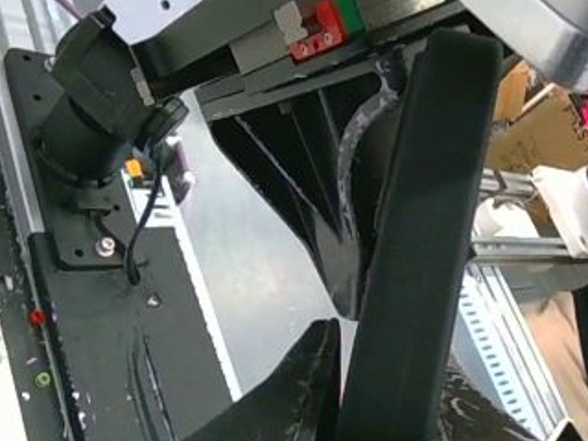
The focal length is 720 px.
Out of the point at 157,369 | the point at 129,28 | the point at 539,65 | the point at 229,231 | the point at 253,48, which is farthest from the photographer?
the point at 229,231

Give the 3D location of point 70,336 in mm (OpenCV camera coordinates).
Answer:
(-151, 80, 508)

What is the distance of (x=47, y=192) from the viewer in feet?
1.811

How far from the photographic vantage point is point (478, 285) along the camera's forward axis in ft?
2.813

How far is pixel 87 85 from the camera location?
488 mm

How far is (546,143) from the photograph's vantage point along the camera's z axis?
2719 mm

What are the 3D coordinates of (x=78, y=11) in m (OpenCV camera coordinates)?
(-0.194, -0.189, 0.685)

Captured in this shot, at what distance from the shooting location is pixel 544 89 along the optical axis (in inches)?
123.88

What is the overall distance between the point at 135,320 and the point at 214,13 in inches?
16.46

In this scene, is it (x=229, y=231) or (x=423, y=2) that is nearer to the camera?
(x=423, y=2)

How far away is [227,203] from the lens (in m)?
0.672

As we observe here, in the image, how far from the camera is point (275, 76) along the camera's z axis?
6.26 inches

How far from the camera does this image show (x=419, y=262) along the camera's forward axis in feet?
0.320

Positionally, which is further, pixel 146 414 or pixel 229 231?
pixel 229 231

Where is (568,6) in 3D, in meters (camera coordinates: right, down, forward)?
(0.033, -0.026, 0.084)

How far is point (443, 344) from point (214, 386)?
0.474 m

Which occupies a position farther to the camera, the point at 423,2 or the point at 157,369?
the point at 157,369

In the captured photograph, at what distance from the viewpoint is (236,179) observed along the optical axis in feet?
2.287

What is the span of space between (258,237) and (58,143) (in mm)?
200

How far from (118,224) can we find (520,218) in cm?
64.0

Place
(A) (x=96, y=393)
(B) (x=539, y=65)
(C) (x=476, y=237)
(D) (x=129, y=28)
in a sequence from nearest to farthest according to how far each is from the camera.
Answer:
(B) (x=539, y=65) < (D) (x=129, y=28) < (A) (x=96, y=393) < (C) (x=476, y=237)

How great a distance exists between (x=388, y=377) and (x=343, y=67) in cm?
6.8

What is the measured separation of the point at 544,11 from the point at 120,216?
520mm
